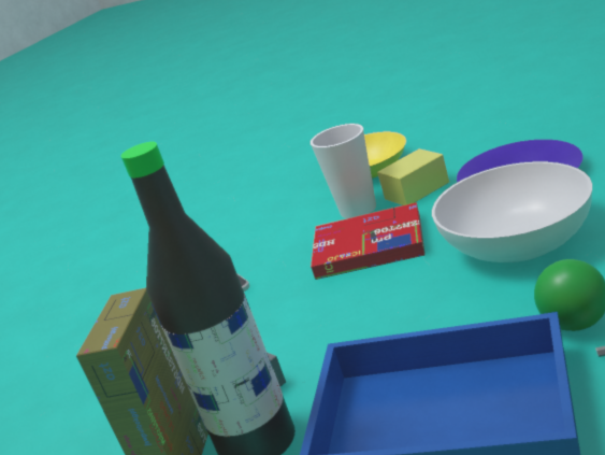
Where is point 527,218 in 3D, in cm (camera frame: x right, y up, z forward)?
(26.5, 1.0, 98.9)

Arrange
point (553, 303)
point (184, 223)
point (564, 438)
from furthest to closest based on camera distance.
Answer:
point (553, 303), point (184, 223), point (564, 438)

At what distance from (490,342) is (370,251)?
25.9cm

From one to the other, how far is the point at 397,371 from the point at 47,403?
41.0cm

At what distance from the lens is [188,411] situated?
77.5cm

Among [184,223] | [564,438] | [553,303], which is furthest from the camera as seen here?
[553,303]

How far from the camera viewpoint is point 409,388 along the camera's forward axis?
777mm

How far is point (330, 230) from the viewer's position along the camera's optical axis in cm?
108.2

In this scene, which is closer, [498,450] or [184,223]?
[498,450]

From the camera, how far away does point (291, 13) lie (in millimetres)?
2533

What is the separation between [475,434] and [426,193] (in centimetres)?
48.7

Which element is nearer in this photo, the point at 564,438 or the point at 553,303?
the point at 564,438

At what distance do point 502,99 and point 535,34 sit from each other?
12.95 inches

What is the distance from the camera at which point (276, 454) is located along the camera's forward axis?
0.749 metres

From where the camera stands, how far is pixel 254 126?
64.60 inches

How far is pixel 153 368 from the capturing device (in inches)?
28.36

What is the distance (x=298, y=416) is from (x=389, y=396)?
0.294 feet

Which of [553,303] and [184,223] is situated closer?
[184,223]

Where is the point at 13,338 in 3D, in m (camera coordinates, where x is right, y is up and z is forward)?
(-0.389, -0.149, 1.121)

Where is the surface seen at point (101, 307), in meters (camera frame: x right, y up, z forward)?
(-0.272, -0.108, 1.127)

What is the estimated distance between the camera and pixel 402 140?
1.256m

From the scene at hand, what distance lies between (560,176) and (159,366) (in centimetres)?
52.0

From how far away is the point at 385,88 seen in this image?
5.276 ft
